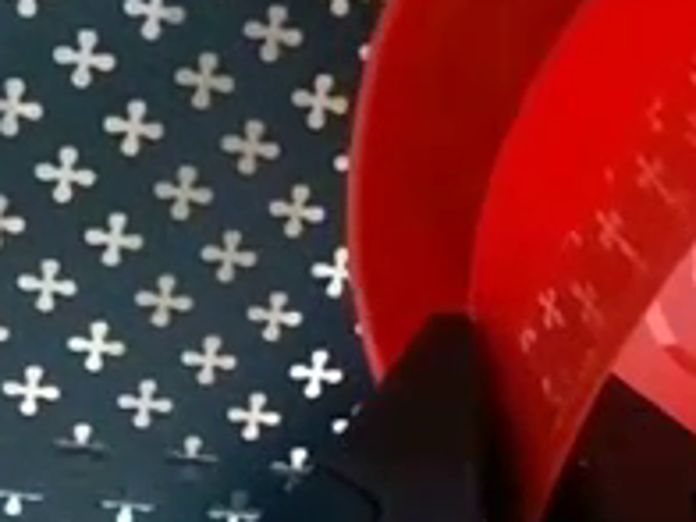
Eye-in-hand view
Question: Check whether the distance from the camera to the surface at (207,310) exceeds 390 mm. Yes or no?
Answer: no

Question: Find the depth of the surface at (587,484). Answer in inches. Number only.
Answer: 3.0

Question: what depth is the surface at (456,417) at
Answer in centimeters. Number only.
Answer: 8.4

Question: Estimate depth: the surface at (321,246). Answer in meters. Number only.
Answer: 0.168

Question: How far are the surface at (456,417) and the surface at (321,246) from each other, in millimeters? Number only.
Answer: 87

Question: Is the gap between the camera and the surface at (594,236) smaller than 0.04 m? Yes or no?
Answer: no

